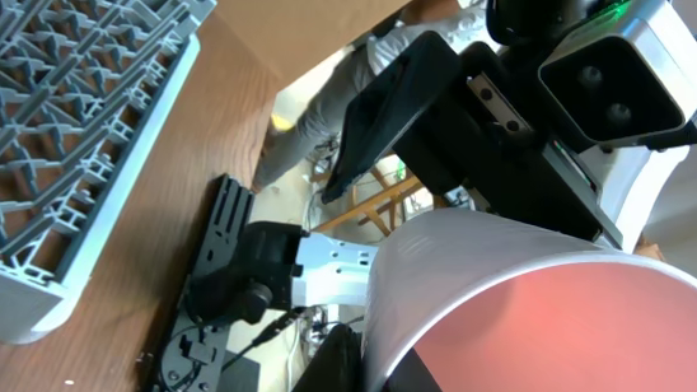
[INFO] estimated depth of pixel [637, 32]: 0.129 m
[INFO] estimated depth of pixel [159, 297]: 0.471 m
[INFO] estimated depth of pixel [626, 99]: 0.146 m
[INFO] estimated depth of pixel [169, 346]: 0.429 m
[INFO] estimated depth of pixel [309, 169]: 2.761 m
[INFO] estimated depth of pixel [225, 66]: 0.758 m
